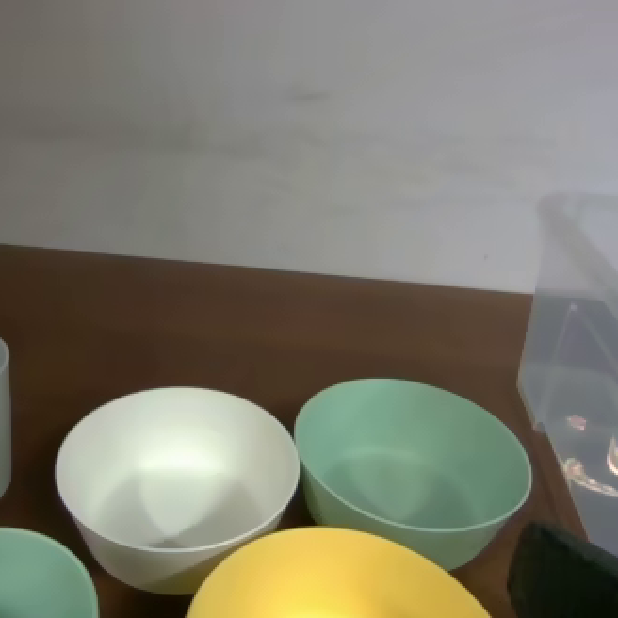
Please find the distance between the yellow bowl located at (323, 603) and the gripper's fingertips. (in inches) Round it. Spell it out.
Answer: eight inches
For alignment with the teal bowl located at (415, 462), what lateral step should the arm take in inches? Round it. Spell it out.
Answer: four inches to the right
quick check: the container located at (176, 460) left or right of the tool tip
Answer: left
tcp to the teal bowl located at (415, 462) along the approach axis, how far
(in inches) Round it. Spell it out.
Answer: nine inches
